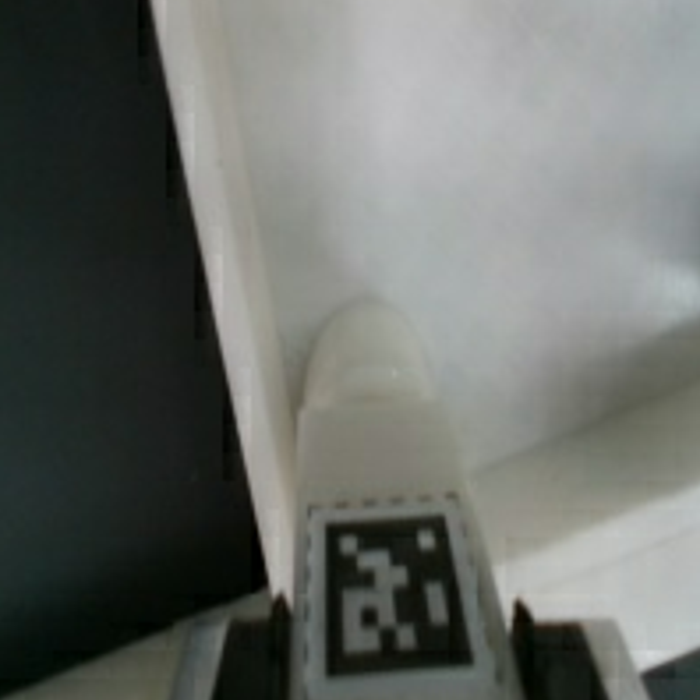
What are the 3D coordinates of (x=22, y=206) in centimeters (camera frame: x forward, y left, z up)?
(13.6, 7.7, 1.9)

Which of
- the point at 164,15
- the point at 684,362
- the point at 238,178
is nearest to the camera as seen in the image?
the point at 164,15

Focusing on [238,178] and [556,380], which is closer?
[238,178]

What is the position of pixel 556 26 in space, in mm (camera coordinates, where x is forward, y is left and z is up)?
(129, -48, 42)

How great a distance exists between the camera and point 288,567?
0.128 metres

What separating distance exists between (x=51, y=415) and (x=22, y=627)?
3.9cm

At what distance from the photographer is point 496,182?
0.447 feet

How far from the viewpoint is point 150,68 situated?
130 millimetres

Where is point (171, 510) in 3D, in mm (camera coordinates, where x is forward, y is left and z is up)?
(153, 48, -24)

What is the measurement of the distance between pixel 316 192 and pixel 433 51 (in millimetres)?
33

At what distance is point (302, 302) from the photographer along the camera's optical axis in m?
0.141

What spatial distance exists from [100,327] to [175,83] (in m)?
0.053

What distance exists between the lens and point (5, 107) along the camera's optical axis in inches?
5.16

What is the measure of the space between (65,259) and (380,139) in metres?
0.078

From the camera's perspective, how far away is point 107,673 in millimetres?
157

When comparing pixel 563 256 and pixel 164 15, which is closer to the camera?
pixel 164 15

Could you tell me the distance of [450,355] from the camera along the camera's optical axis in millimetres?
145

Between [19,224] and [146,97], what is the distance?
36 mm

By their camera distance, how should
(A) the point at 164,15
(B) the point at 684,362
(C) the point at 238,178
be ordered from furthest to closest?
(B) the point at 684,362 → (C) the point at 238,178 → (A) the point at 164,15

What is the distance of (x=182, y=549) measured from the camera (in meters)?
0.155

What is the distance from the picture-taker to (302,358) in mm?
144

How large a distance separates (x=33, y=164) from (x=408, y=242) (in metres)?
0.089
